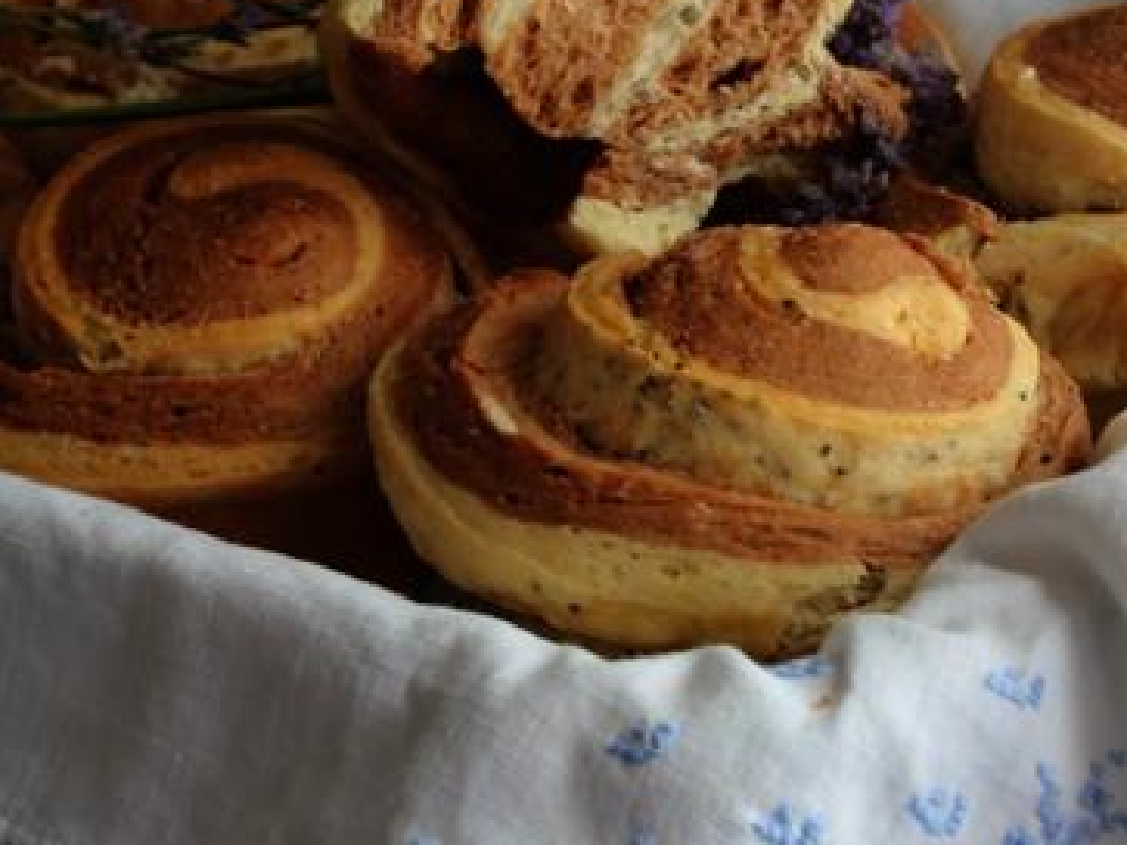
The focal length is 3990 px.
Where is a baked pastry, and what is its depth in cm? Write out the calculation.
Position in the image: (712, 436)
Endpoints: (383, 473), (1072, 392)
Apparent span = sqrt((1072 - 383)^2 + (473 - 392)^2) = 694 px
Physical span ≈ 9.3 cm
Depth = focal length * physical span / apparent span = 3990 * 9.3 / 694 = 53.5 cm
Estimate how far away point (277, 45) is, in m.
0.686
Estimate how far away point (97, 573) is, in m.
0.518
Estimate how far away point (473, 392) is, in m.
0.546
